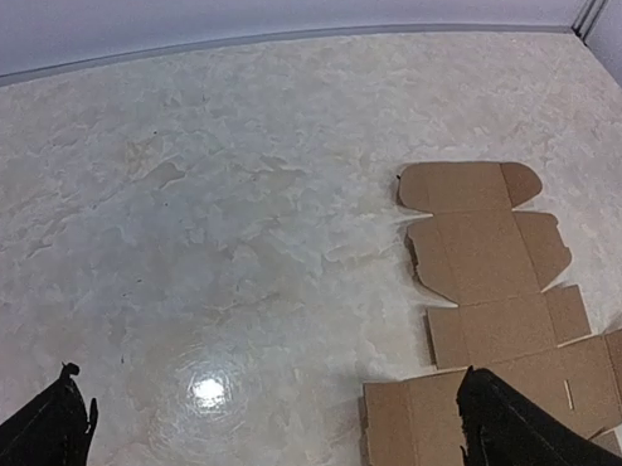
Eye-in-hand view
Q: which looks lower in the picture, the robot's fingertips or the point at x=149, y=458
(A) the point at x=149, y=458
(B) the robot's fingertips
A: A
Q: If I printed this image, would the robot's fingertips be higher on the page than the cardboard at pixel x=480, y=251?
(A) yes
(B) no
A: B
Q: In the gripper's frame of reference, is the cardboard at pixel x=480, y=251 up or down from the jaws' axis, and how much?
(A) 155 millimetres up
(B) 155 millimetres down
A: B
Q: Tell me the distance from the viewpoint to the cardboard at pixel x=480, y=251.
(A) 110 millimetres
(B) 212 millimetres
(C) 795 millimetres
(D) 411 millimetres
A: D
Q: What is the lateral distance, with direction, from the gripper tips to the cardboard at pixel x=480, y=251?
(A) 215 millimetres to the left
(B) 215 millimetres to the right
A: B
